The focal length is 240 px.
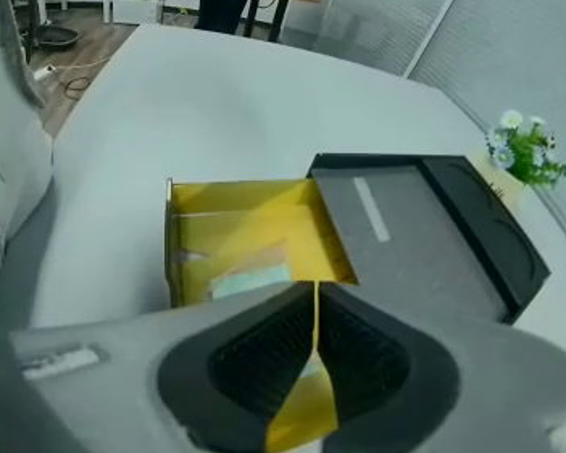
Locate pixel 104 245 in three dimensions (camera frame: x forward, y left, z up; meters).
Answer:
(0.197, 0.154, -0.023)

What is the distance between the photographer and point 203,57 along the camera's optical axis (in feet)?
1.258

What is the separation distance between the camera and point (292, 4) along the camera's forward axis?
1969mm

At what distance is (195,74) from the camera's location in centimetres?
34.9

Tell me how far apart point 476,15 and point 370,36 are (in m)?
0.676

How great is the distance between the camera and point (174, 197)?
19.8cm

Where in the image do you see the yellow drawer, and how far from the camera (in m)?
(268, 203), 0.244 m

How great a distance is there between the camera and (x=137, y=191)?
23.0 centimetres

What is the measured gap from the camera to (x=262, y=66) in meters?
0.417

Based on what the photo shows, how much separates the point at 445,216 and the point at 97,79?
1.649 feet

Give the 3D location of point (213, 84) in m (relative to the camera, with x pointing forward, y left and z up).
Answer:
(0.347, 0.119, 0.221)

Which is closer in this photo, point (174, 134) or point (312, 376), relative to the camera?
point (312, 376)

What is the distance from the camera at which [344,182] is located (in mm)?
219

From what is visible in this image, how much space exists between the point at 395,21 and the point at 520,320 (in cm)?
130.2

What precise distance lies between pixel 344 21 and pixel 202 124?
1.610 meters

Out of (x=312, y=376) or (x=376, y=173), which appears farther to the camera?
(x=376, y=173)

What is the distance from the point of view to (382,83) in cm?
55.2

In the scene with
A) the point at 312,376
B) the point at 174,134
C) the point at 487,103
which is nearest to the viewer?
the point at 312,376
